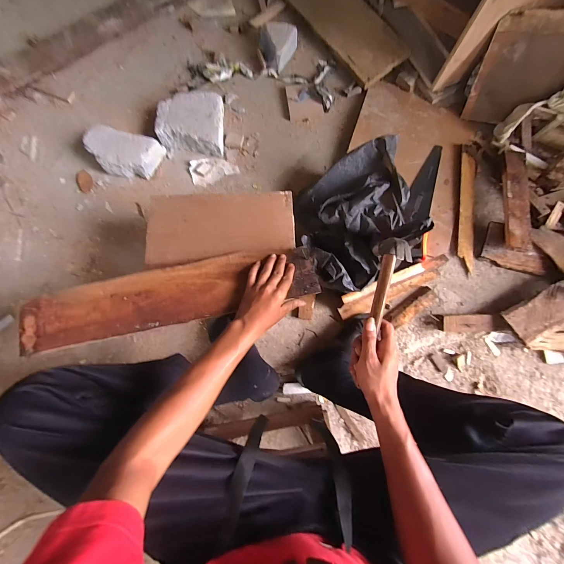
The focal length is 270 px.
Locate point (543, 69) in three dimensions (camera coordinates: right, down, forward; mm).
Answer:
(743, -606, 777)

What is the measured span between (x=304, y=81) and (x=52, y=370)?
106.3 cm

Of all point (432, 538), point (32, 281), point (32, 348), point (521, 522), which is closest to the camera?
point (432, 538)

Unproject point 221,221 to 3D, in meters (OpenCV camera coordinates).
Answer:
(-0.133, -0.134, 0.607)

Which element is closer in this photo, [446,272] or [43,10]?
[446,272]

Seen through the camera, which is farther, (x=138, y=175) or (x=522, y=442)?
(x=138, y=175)

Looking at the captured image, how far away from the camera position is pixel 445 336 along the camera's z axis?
30.83 inches

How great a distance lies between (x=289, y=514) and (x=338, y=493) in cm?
7.3

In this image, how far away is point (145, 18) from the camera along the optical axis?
991 millimetres

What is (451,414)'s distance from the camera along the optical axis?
1.588ft

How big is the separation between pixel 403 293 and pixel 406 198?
25.9 centimetres

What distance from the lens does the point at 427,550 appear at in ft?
1.101

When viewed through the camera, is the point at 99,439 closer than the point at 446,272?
Yes

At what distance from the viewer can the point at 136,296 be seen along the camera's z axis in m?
0.537

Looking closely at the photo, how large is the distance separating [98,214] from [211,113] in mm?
463

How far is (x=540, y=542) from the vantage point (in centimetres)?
71.3

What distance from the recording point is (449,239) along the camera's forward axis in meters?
0.826

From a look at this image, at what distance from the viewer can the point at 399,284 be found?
781 millimetres

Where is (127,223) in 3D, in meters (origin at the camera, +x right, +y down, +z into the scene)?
(-0.464, -0.175, 0.824)

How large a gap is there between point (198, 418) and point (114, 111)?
1.014m

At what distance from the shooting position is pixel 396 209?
2.322 feet

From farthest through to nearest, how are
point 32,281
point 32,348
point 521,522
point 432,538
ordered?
point 32,281
point 32,348
point 521,522
point 432,538

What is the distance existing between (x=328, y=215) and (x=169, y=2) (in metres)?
1.062
